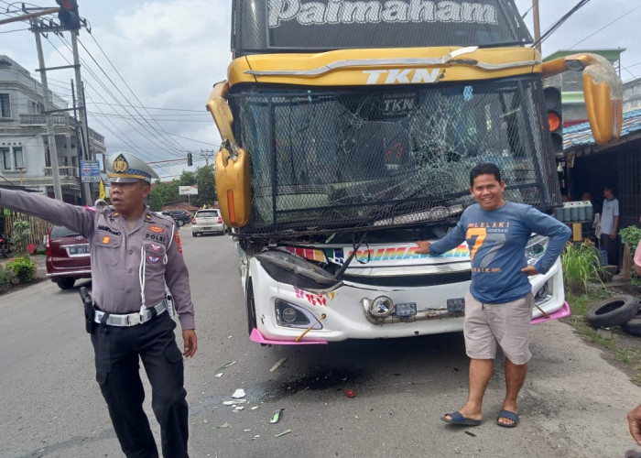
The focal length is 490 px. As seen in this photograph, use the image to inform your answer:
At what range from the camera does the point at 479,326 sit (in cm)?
341

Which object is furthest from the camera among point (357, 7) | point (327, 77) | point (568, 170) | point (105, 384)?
point (568, 170)

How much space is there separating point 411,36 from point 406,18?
0.18 metres

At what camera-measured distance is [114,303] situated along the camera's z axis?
258cm

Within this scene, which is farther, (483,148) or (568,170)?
(568,170)

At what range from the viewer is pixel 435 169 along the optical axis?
4.15m

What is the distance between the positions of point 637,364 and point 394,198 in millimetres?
2711

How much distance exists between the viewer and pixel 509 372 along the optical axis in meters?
3.35

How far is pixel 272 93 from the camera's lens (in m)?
3.97

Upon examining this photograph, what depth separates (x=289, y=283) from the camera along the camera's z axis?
3.82 meters

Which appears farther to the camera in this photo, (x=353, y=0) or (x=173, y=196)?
(x=173, y=196)

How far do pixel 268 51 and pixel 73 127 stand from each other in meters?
38.2

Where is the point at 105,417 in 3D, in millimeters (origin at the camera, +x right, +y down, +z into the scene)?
(-1684, 1476, 3881)

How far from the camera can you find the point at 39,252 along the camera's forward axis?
60.6 ft

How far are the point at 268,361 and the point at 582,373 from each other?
2.86 m

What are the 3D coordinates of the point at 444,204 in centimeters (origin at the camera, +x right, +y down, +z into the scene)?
(102, -20, 406)

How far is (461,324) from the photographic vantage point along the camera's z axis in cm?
397

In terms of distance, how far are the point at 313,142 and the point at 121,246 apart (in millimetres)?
1956

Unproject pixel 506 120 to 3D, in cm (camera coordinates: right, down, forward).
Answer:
(158, -92, 421)

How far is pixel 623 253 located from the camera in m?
8.76

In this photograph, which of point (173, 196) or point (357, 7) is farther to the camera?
point (173, 196)

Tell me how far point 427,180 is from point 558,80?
173 inches

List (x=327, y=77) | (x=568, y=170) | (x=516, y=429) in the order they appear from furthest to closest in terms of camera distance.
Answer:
(x=568, y=170) > (x=327, y=77) > (x=516, y=429)
